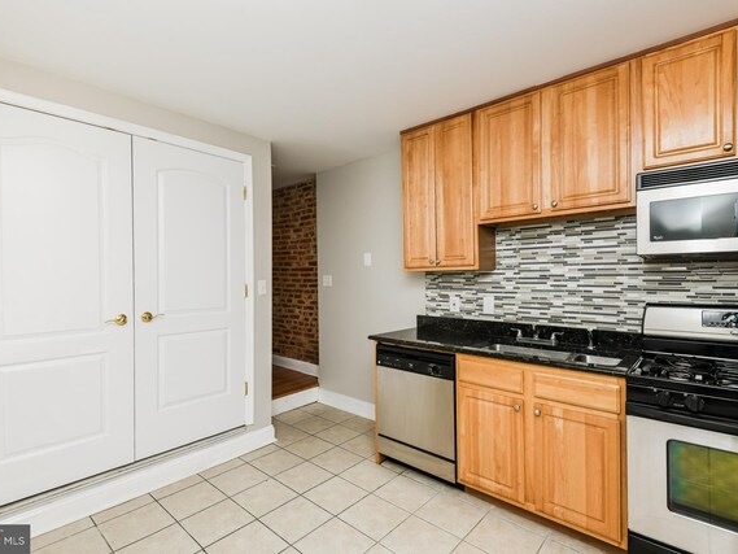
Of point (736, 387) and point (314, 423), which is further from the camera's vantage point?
point (314, 423)

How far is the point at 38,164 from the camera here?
202cm

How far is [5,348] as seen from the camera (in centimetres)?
192

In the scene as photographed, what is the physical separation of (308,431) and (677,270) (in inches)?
113

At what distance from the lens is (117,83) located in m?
2.19

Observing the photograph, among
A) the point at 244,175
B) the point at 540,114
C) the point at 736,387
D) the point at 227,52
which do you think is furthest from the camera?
the point at 244,175

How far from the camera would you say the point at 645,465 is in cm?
170

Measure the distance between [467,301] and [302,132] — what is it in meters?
1.84

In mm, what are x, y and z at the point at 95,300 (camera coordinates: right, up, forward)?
(-1622, -138, 2215)

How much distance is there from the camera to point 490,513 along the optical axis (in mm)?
2207

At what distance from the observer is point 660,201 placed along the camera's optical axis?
1907 millimetres

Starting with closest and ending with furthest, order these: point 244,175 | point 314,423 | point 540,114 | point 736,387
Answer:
point 736,387 → point 540,114 → point 244,175 → point 314,423

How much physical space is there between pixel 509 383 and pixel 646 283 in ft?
3.17

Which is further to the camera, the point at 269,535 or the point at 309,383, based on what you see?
the point at 309,383

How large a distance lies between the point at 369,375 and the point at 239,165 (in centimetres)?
221

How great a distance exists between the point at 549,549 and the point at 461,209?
6.45ft

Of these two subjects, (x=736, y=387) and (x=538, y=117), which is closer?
(x=736, y=387)

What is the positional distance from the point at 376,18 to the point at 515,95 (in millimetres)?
1122

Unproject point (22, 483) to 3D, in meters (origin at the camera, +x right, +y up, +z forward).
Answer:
(-1.82, -1.09, 1.96)

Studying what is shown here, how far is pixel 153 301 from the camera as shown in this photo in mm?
2475

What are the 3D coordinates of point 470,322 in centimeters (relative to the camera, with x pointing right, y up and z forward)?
(76, -34, 294)

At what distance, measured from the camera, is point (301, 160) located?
145 inches

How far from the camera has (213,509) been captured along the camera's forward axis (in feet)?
7.24
